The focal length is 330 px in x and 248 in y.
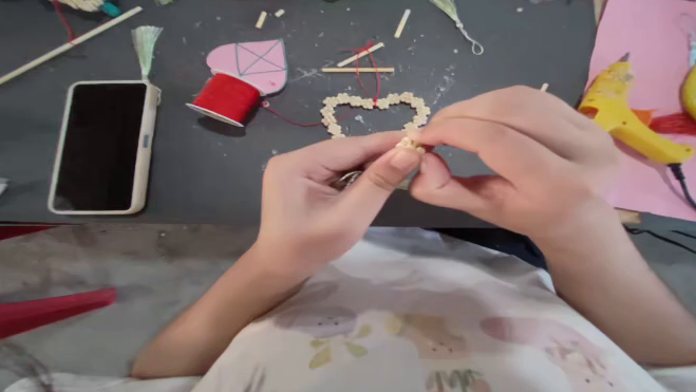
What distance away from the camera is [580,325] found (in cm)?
19.5

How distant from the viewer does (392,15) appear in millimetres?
317

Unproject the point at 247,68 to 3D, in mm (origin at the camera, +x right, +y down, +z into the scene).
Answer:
(-99, -168, 326)

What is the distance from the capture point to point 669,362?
21.3cm

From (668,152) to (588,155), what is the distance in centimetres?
26.0

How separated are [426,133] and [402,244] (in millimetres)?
251

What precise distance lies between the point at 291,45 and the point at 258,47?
0.033 metres

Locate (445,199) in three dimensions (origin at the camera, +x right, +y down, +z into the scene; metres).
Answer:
(0.046, 0.002, 0.154)

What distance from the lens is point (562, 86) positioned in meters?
0.304

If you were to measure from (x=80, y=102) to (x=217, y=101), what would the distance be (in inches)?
5.83

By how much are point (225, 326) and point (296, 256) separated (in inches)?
3.73

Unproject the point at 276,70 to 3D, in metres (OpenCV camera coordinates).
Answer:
(-0.070, -0.165, 0.323)

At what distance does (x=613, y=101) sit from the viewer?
0.912 feet

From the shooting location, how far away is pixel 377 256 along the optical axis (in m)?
0.318

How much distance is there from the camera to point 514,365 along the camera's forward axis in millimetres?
170

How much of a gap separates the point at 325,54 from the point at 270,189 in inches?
9.60

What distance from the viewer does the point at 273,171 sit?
6.36 inches

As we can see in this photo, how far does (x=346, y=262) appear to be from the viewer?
291mm
